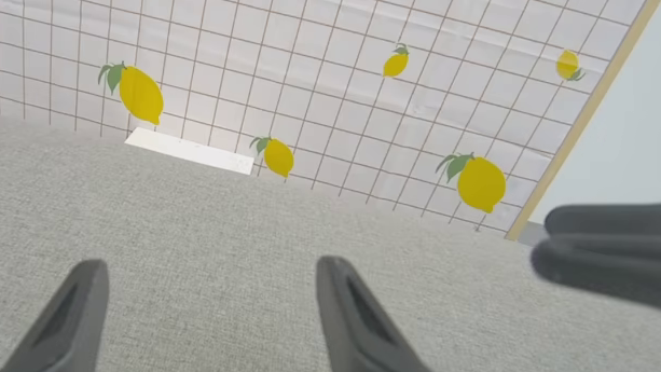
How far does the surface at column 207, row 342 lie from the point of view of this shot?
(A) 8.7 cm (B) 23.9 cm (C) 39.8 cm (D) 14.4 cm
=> B
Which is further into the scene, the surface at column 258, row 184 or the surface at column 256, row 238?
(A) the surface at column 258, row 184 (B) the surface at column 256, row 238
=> A
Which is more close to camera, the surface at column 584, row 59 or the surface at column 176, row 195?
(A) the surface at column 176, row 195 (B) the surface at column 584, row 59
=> A
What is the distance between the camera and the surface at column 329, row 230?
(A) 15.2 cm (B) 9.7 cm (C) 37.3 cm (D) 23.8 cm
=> C
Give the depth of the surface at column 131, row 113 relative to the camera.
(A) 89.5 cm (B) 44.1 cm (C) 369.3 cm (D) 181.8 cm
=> A
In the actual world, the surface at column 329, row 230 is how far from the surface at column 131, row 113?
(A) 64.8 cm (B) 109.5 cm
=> A
